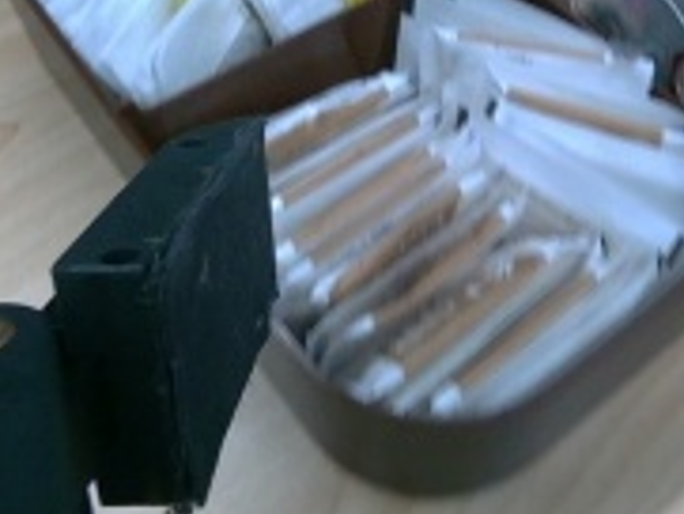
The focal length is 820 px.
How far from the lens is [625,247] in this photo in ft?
0.633

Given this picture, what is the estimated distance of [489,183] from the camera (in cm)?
20.8

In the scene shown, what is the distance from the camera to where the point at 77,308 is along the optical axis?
7.9 cm

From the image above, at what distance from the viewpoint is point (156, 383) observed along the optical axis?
0.080 m

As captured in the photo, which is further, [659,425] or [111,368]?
[659,425]

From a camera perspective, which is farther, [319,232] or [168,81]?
[168,81]

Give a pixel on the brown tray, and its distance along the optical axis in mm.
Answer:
[451,451], 184 mm

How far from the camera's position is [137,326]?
0.078 m

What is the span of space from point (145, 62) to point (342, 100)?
0.070m

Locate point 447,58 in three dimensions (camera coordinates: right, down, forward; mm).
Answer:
(31, -58, 234)

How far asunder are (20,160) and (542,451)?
0.629 ft

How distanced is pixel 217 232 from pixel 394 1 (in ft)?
0.566

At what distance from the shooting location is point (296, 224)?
0.203 meters

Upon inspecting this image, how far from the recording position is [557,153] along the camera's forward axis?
209 millimetres

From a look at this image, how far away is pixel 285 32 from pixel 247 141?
17.7cm

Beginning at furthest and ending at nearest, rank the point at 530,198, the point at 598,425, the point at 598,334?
1. the point at 598,425
2. the point at 530,198
3. the point at 598,334

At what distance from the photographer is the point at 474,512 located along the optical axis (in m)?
0.217

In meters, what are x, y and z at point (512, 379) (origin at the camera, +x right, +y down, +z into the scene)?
(0.037, 0.027, 0.178)
